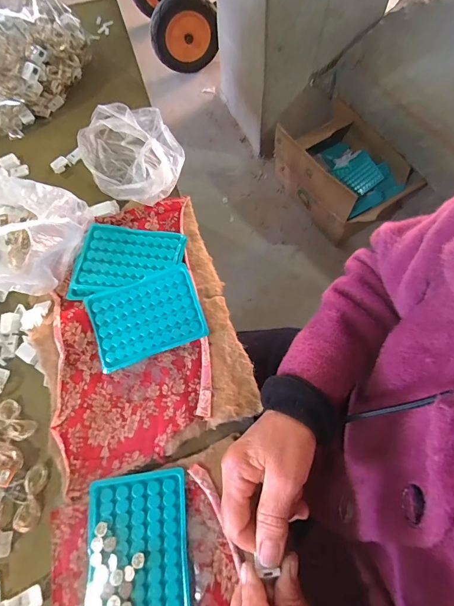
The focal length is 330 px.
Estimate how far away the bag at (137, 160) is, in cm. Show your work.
Edges: (79, 152), (184, 152)
Real size ≈ 16.1 cm
Size in the image = 184 - 79 = 105 px
Depth = focal length * real size / size in the image = 330 * 16.1 / 105 = 50.6 cm
